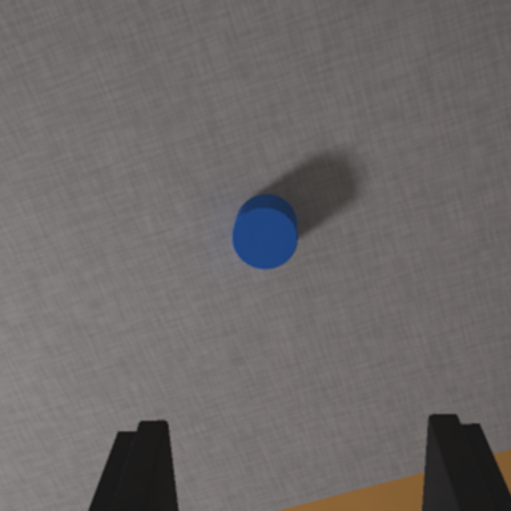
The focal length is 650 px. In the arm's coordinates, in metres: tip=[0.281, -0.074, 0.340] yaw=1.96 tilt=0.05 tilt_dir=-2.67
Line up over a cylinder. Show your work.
Cylinder: pixel (265, 232)
Spot straight below the gripper: (293, 154)
Error right in the image ≈ -0.017 m
Error up in the image ≈ -0.039 m
Image right, in the arm's axes = (cos(yaw), sin(yaw)) = (cos(1.96), sin(1.96)) = (-0.379, 0.925)
Image up, in the arm's axes = (-sin(yaw), cos(yaw)) = (-0.925, -0.379)
Move = error right * image right + error up * image up = -0.017 * (-0.379, 0.925) + (-0.039) * (-0.925, -0.379) = (0.043, -0.001) m
New position = tip + move = (0.281, -0.074) + (0.043, -0.001) = (0.324, -0.075) m
Length of the move = sqrt(0.043^2 + (-0.001)^2) = 0.043 m
Lined up before moving (within 0.02 m)? 0.043 >= 0.02, so no
